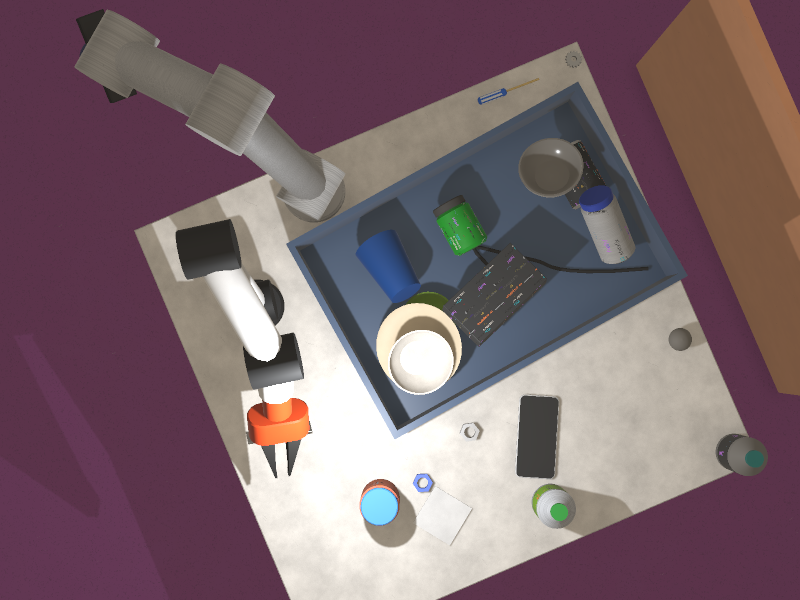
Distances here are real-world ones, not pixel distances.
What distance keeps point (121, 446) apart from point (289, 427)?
4.128ft

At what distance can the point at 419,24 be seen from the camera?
3.386m

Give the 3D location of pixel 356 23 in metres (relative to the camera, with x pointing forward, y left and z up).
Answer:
(3.387, 0.108, 0.684)

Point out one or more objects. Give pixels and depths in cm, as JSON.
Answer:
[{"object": "bowl", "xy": [420, 362], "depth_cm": 250.8}]

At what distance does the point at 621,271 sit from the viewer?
100.68 inches

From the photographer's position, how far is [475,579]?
2549 millimetres

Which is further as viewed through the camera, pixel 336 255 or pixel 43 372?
pixel 43 372

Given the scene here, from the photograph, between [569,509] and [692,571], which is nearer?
[569,509]

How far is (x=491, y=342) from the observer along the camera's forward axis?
2.560m

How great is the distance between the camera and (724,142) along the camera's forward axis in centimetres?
292.0

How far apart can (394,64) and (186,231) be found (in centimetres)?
150.3

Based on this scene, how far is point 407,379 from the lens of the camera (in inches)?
98.49

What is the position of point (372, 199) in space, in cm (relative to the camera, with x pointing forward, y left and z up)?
(245.1, 4.9, 18.0)

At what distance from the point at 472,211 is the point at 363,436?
1.528 ft

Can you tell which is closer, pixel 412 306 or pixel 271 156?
pixel 271 156

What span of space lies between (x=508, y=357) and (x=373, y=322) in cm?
26.1

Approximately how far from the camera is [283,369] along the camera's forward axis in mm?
2103

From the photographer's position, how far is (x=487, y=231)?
256.6 centimetres
